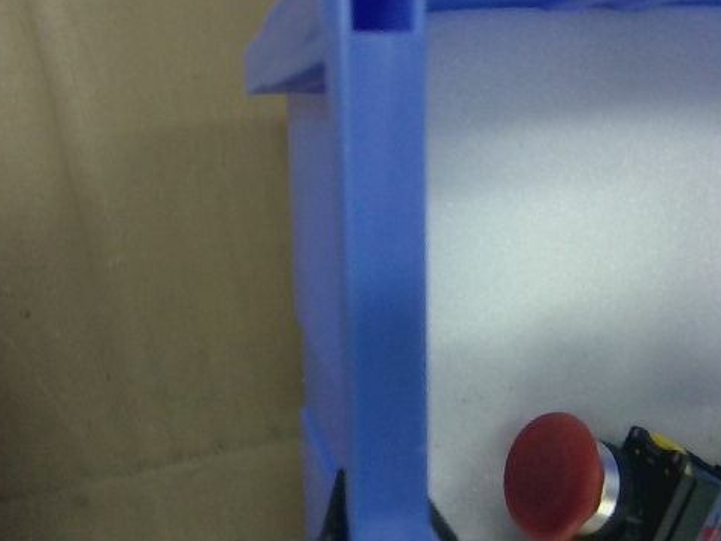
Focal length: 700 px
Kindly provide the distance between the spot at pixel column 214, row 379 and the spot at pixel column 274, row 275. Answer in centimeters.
5.0 centimeters
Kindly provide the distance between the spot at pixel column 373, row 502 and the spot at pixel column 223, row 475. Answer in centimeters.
19.8 centimeters
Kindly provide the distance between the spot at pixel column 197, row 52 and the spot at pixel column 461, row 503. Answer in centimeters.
20.7 centimeters
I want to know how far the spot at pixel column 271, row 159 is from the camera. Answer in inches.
10.8 inches
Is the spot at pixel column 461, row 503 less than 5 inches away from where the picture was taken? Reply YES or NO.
NO
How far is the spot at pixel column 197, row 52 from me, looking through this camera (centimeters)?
26.4 centimeters
